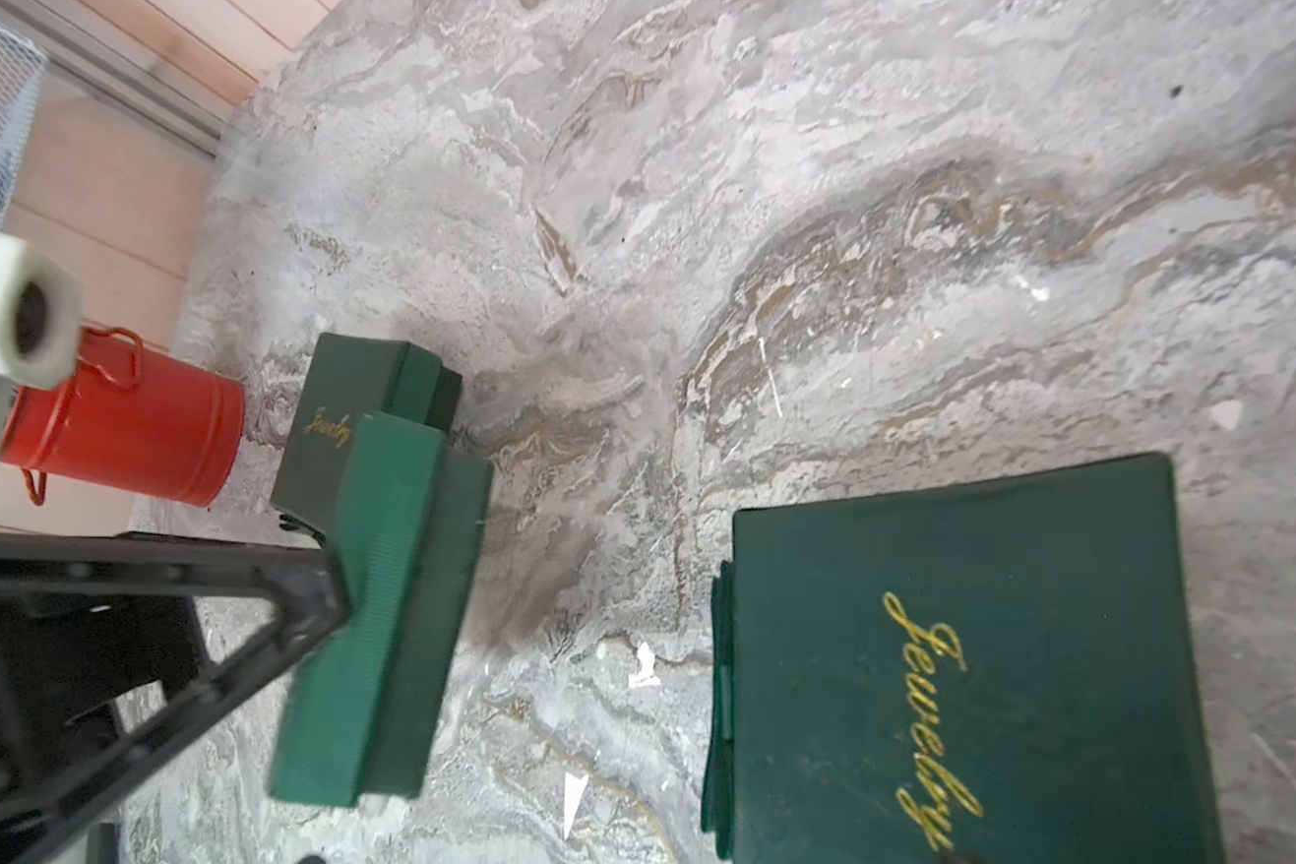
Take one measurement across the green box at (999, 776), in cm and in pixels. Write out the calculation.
Actual size ≈ 9.7 cm
Endpoints: (702, 818), (1206, 748)
Size in the image = √((1206 - 702)² + (818 - 748)²) = 509 px
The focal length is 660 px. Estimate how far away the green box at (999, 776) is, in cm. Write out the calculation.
Distance = focal length × actual size / size in the image = 660 × 9.7 / 509 = 12.6 cm
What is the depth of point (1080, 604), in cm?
11.7
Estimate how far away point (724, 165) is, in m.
0.238
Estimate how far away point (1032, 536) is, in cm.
12.4
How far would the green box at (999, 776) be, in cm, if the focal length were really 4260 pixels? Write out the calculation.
Distance = focal length × actual size / size in the image = 4260 × 9.7 / 509 = 81.2 cm
